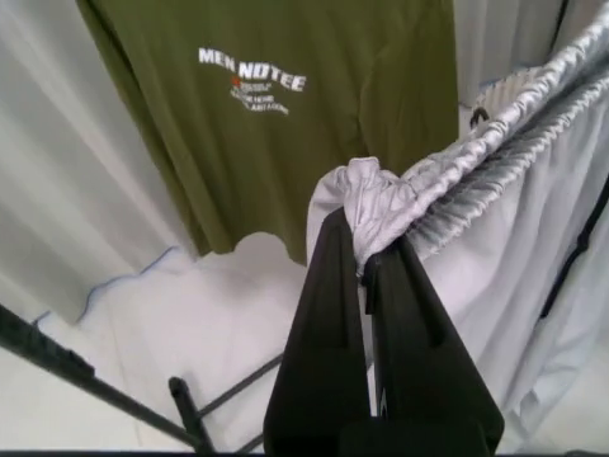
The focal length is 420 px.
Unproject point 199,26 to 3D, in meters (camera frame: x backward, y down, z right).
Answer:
(-0.470, -0.229, -0.118)

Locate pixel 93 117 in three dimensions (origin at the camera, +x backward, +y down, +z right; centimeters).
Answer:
(-101.8, -27.0, -51.1)

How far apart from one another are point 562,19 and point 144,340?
67.95 inches

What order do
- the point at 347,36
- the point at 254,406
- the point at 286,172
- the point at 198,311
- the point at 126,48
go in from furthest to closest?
the point at 198,311
the point at 254,406
the point at 286,172
the point at 126,48
the point at 347,36

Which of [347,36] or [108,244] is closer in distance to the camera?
[347,36]

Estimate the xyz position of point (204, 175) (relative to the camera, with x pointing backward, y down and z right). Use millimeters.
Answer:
(-664, -84, -157)

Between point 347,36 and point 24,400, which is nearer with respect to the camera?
point 347,36

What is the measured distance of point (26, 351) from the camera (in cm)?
55.0

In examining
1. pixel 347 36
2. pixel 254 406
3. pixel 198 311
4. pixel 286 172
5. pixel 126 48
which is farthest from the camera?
pixel 198 311

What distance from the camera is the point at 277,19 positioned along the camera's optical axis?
1.423 feet

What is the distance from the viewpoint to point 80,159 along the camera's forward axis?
3.600ft

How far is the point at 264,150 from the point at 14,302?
1.100 metres

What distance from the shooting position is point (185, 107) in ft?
1.881

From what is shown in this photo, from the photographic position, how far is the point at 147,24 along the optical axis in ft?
1.586

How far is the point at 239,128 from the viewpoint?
0.584 meters

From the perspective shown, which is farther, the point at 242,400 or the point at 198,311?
the point at 198,311

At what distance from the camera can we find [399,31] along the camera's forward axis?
40.6 cm

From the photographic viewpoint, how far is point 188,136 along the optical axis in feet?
2.004

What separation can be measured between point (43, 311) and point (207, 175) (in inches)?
39.35

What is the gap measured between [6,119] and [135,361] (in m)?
0.695

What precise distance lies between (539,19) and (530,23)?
3.4 cm

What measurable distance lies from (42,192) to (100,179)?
143 millimetres

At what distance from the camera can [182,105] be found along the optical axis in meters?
0.572
